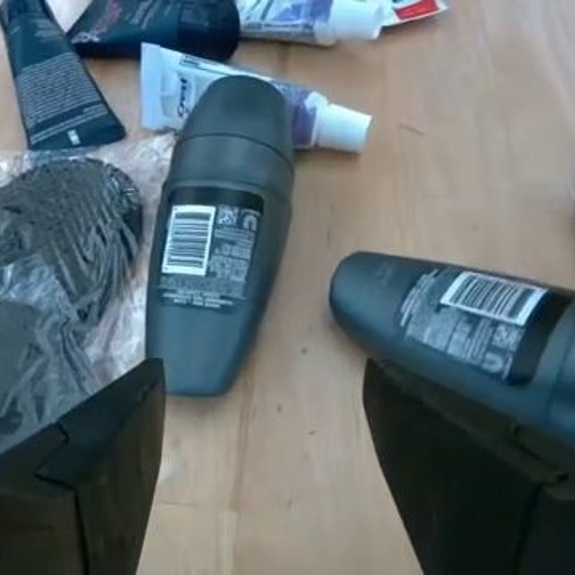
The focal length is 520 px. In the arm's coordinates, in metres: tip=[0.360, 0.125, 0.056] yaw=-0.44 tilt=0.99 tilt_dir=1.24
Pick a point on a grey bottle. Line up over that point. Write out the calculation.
Grey bottle: pixel (211, 273)
Spot straight below the gripper: (280, 462)
Gap right in the picture ≈ -0.015 m
Gap up in the picture ≈ 0.049 m
Picture right, in the arm's axes = (cos(yaw), sin(yaw)) = (cos(-0.44), sin(-0.44)) = (0.905, -0.426)
Picture up, in the arm's axes = (-sin(yaw), cos(yaw)) = (0.426, 0.905)
Move = gap right × picture right + gap up × picture up = -0.015 × (0.905, -0.426) + 0.049 × (0.426, 0.905) = (0.007, 0.051) m
Goal = tip + move = (0.360, 0.125) + (0.007, 0.051) = (0.367, 0.176) m
Length of the move = √(0.007² + 0.051²) = 0.051 m
Lined up before the move (within 0.02 m)? 0.051 ≥ 0.02, so no
